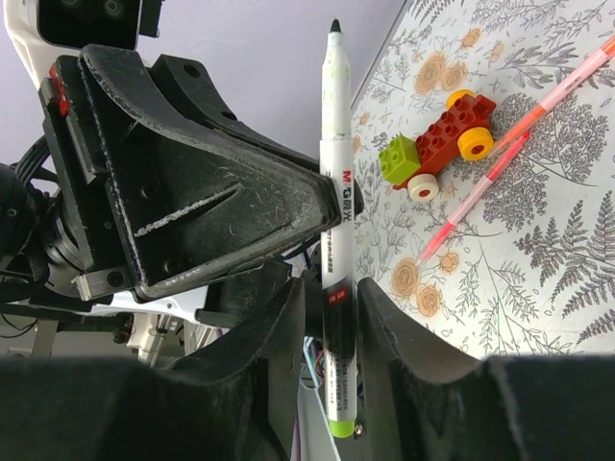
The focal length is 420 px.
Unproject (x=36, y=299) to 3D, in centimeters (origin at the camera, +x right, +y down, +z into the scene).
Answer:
(-15.9, 4.0, 25.2)

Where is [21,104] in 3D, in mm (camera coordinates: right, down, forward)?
(-371, -164, 560)

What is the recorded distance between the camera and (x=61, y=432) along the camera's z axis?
1.25 inches

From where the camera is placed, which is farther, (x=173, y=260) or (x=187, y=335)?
(x=187, y=335)

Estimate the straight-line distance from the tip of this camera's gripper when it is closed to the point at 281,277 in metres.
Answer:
0.265

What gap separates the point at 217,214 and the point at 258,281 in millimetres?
256

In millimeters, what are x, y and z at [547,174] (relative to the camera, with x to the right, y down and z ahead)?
(171, -40, 286)

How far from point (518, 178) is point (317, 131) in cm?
42.2

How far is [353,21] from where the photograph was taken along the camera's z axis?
60.6 cm

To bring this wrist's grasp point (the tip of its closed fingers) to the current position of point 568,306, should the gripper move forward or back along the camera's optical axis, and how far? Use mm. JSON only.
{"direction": "forward", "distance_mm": 101}

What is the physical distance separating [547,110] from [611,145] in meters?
0.058

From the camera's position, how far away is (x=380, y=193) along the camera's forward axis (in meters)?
0.467

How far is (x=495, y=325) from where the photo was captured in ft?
0.963

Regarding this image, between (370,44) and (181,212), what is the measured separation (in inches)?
19.92

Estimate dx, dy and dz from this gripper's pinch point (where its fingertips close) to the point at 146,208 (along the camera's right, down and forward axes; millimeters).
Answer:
(-68, -28, 10)

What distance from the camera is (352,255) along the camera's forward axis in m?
0.124

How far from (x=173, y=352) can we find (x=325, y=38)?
3.645 ft

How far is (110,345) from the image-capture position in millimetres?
1344

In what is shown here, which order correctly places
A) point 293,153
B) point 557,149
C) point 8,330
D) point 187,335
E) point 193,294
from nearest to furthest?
point 293,153 < point 557,149 < point 193,294 < point 8,330 < point 187,335

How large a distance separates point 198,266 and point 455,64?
0.365 m

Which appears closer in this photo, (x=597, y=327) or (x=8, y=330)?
(x=597, y=327)

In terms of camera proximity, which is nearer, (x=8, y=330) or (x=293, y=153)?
(x=293, y=153)

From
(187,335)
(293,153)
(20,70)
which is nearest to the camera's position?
(293,153)

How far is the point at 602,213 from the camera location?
0.805 ft

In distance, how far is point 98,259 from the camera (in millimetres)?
160

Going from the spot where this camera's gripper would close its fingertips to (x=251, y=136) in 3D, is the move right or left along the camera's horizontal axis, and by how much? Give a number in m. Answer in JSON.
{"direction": "left", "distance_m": 0.029}

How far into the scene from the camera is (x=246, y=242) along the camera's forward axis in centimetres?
13.8
